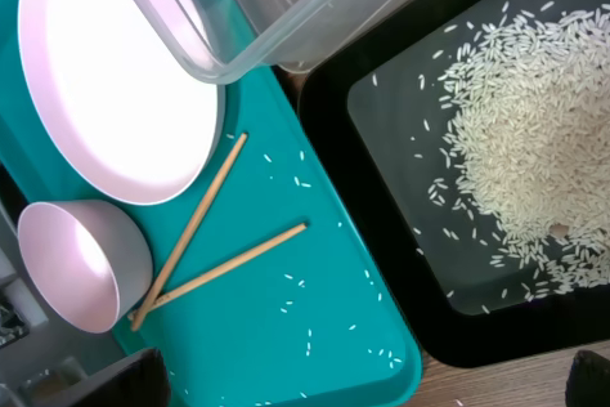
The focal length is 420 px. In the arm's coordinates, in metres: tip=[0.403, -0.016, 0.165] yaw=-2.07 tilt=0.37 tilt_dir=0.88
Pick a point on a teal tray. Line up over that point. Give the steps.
Teal tray: at (305, 309)
Going straight down, the gripper lands at: (470, 184)
Offset right in the picture ≈ -0.113 m
Offset up in the picture ≈ -0.112 m
Picture right, in the arm's axes = (cos(yaw), sin(yaw)) = (cos(-2.07), sin(-2.07)) = (-0.479, -0.878)
Picture up, in the arm's axes = (-sin(yaw), cos(yaw)) = (0.878, -0.479)
Move = offset right * picture right + offset up * picture up = -0.113 * (-0.479, -0.878) + (-0.112) * (0.878, -0.479) = (-0.044, 0.153) m
Target = tip + move = (0.403, -0.016) + (-0.044, 0.153) = (0.359, 0.137) m
Distance to move = sqrt((-0.044)^2 + 0.153^2) = 0.159 m
Lined up before the move (within 0.02 m)? 0.159 >= 0.02, so no
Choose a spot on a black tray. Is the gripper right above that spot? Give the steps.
Black tray: at (427, 321)
Going straight down, the gripper lands at: (470, 184)
Offset right in the picture ≈ -0.018 m
Offset up in the picture ≈ -0.094 m
Picture right, in the arm's axes = (cos(yaw), sin(yaw)) = (cos(-2.07), sin(-2.07)) = (-0.479, -0.878)
Picture up, in the arm's axes = (-sin(yaw), cos(yaw)) = (0.878, -0.479)
Move = offset right * picture right + offset up * picture up = -0.018 * (-0.479, -0.878) + (-0.094) * (0.878, -0.479) = (-0.074, 0.061) m
Target = tip + move = (0.403, -0.016) + (-0.074, 0.061) = (0.329, 0.045) m
Distance to move = sqrt((-0.074)^2 + 0.061^2) = 0.096 m
Lined up (within 0.02 m)? 0.096 >= 0.02, so no
